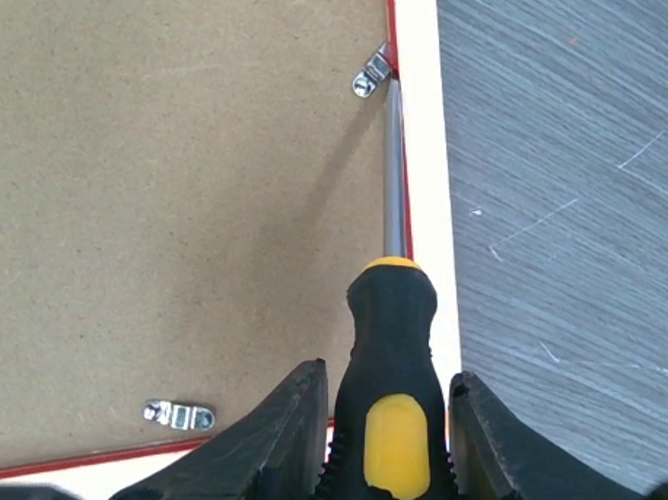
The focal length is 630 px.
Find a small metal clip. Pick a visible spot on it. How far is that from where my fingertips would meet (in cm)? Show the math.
Where the fingertips would meet: pixel (387, 384), depth ≈ 14.9 cm
Small metal clip: pixel (178, 416), depth ≈ 21.5 cm
Ahead = object depth - fingertip depth = 21.5 - 14.9 = 6.6 cm
Right of the fingertips ≈ -7.3 cm
Down from the fingertips ≈ 1.9 cm
Straight-line distance = √(ahead² + right² + down²) = √(6.6² + (-7.3)² + 1.9²) = 10.0 cm
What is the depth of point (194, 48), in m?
0.205
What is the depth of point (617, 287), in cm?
26.9
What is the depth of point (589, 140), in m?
0.261
